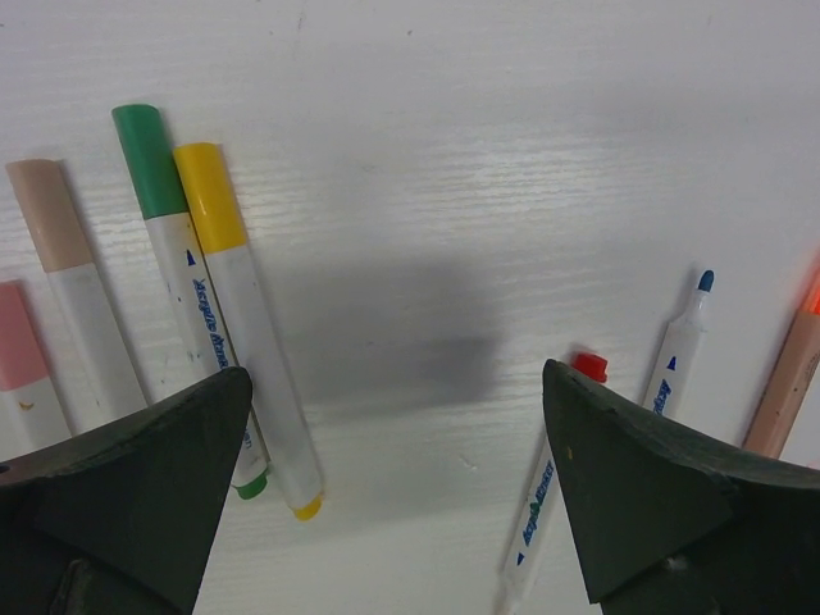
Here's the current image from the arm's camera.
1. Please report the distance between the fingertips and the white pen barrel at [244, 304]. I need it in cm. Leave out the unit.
5.2
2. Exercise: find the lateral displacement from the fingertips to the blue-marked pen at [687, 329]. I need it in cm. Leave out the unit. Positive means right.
10.0
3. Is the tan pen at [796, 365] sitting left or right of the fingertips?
right
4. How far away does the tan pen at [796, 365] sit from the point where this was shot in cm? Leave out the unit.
18.1
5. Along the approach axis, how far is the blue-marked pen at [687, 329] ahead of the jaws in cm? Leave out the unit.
2.5
